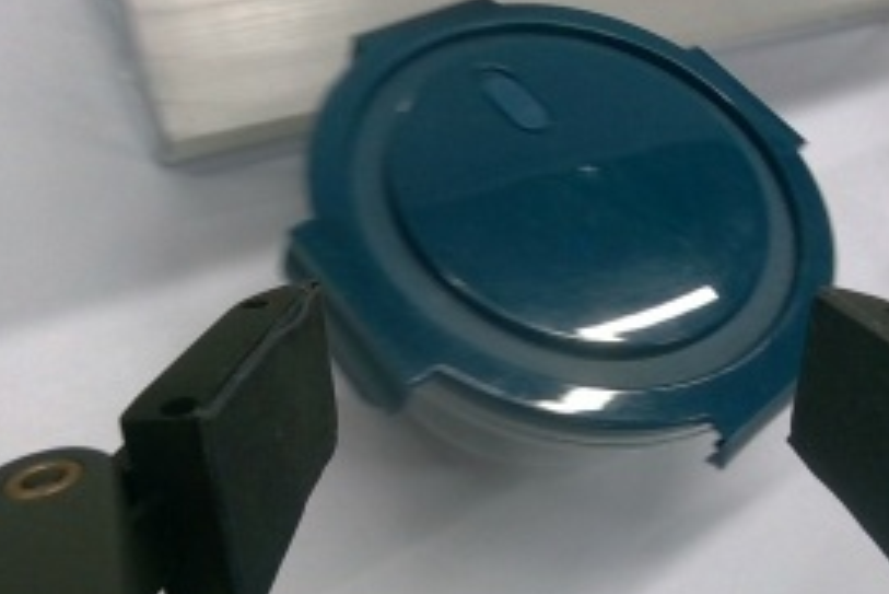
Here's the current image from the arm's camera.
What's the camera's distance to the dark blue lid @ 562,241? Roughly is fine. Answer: About 18cm
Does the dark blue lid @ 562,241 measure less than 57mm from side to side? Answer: No
